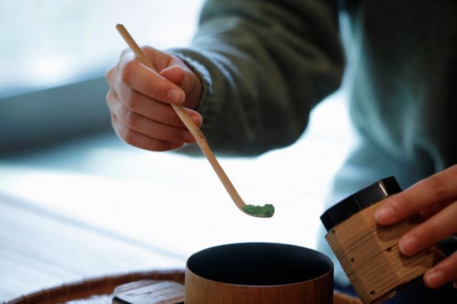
How long is the black caddy lid located at (359, 201)?
Options: 0.7 inches | 2.3 inches | 1.5 inches | 1.0 inches
Answer:
2.3 inches
What does the green matcha powder located at (260, 210) measure lengthwise? Give it in inches.
Answer:
0.9 inches
